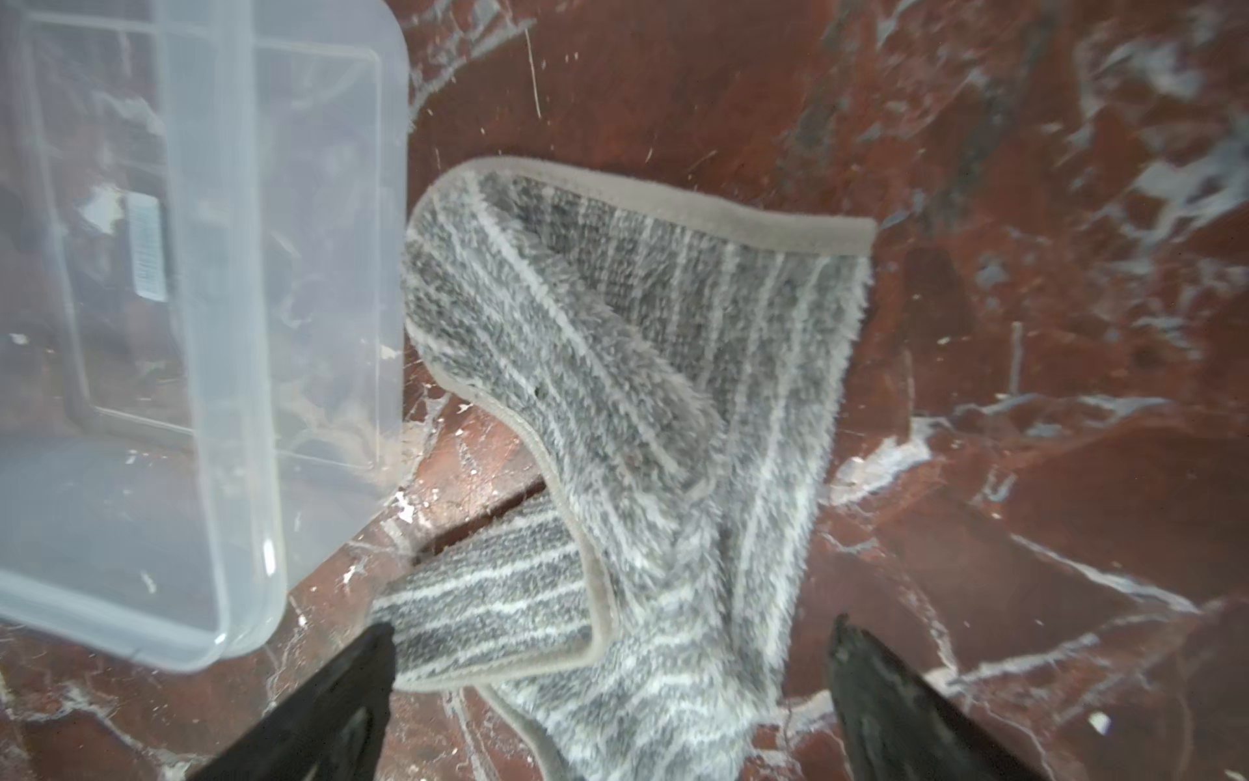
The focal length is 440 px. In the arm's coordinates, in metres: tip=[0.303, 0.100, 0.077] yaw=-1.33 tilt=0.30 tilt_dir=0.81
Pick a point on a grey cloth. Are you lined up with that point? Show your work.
Grey cloth: at (644, 318)
Spot straight below the gripper: (631, 558)
Offset right in the picture ≈ 0.000 m
Offset up in the picture ≈ 0.062 m
Picture right, in the arm's axes = (cos(yaw), sin(yaw)) = (cos(-1.33), sin(-1.33)) = (0.238, -0.971)
Picture up, in the arm's axes = (-sin(yaw), cos(yaw)) = (0.971, 0.238)
Move = offset right × picture right + offset up × picture up = 0.000 × (0.238, -0.971) + 0.062 × (0.971, 0.238) = (0.060, 0.015) m
Goal = tip + move = (0.303, 0.100) + (0.060, 0.015) = (0.363, 0.115) m
Length of the move = √(0.060² + 0.015²) = 0.062 m
Lined up (within 0.02 m)? 0.062 ≥ 0.02, so no
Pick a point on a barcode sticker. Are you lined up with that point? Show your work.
Barcode sticker: at (140, 204)
Spot straight below the gripper: (631, 558)
Offset right in the picture ≈ -0.188 m
Offset up in the picture ≈ 0.098 m
Picture right, in the arm's axes = (cos(yaw), sin(yaw)) = (cos(-1.33), sin(-1.33)) = (0.238, -0.971)
Picture up, in the arm's axes = (-sin(yaw), cos(yaw)) = (0.971, 0.238)
Move = offset right × picture right + offset up × picture up = -0.188 × (0.238, -0.971) + 0.098 × (0.971, 0.238) = (0.050, 0.206) m
Goal = tip + move = (0.303, 0.100) + (0.050, 0.206) = (0.353, 0.306) m
Length of the move = √(0.050² + 0.206²) = 0.212 m
Lined up (within 0.02 m)? 0.212 ≥ 0.02, so no
